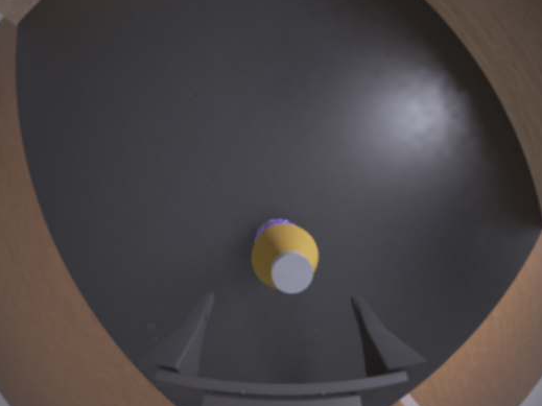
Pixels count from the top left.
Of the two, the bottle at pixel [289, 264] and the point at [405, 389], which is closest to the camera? The closer one is the bottle at pixel [289, 264].
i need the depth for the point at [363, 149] 36.6 cm.
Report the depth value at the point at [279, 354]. The depth is 35.3 cm.
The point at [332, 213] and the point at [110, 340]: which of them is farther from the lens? The point at [110, 340] lies farther out.
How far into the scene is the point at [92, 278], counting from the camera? I'd say 34.4 cm.
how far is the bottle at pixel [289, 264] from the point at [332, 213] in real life Roughly 21.3 cm in a straight line.
